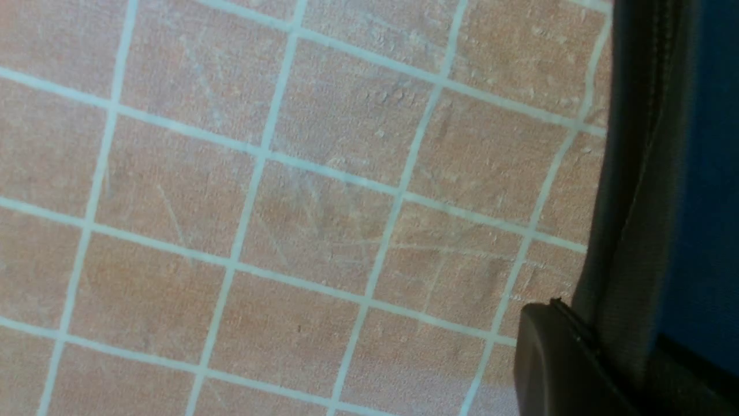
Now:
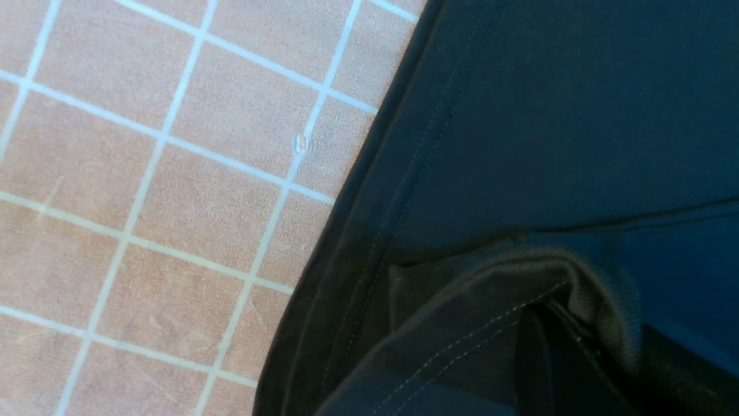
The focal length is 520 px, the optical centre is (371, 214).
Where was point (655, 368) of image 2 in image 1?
on the gripper
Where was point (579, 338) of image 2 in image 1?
on the gripper
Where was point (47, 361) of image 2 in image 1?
out of view
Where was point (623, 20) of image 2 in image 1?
out of view
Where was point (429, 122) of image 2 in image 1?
out of view
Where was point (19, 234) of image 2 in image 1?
out of view
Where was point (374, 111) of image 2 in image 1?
out of view
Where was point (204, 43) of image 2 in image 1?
out of view
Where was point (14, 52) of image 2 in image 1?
out of view
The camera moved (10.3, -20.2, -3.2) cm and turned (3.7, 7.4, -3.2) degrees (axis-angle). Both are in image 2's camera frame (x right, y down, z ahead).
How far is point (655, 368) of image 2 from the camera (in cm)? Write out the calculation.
In image 1: it moves with the camera, so can't triangulate
Depth ≈ 9.1 cm
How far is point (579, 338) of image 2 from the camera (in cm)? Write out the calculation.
In image 1: it moves with the camera, so can't triangulate
Depth ≈ 10.0 cm
